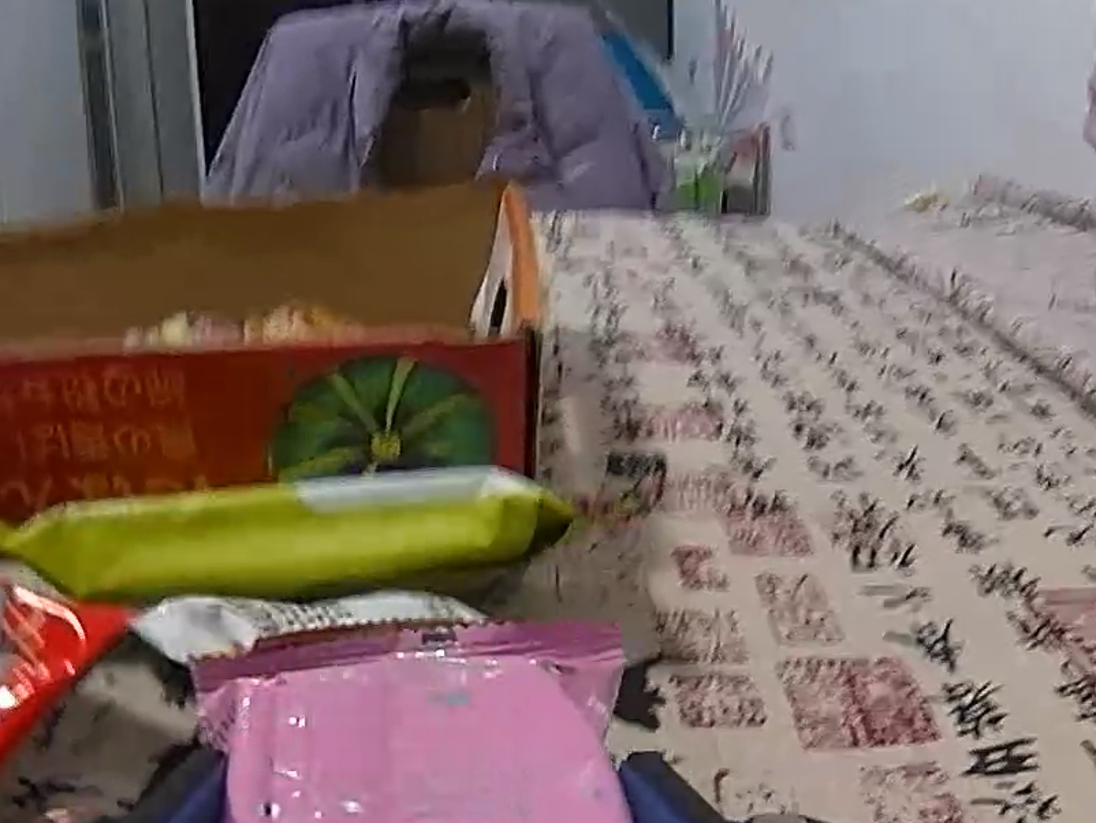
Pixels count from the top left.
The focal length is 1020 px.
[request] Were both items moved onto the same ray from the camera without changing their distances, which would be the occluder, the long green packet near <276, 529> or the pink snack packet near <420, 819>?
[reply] The pink snack packet.
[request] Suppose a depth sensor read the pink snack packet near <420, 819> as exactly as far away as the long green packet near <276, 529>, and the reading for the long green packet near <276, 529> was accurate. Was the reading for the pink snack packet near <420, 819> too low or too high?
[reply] Too high.
